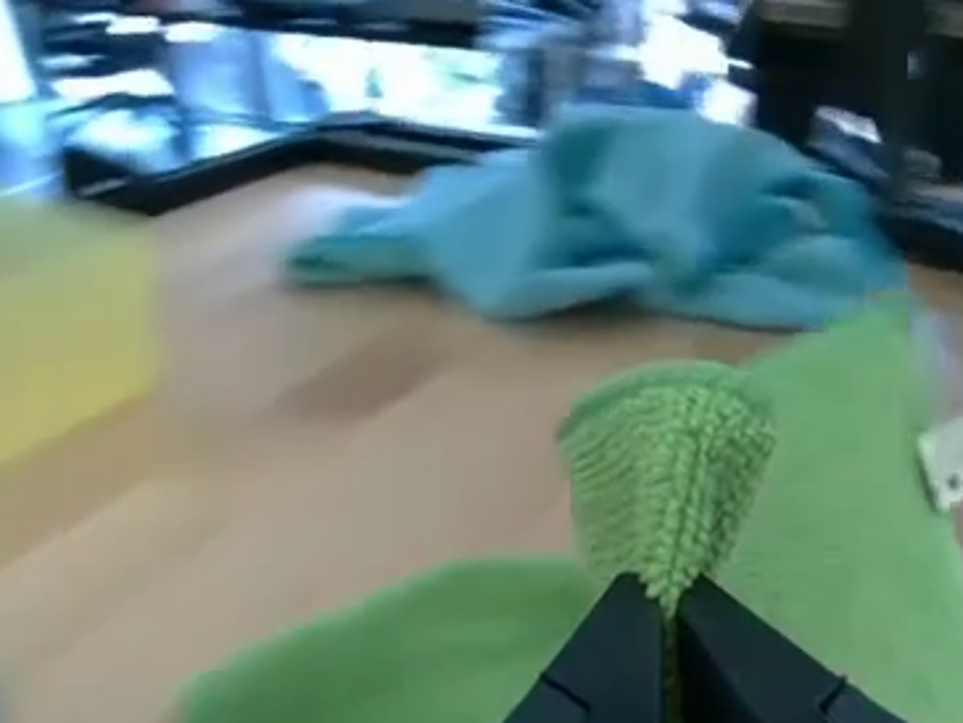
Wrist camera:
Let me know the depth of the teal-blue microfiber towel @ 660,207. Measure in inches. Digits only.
17.1
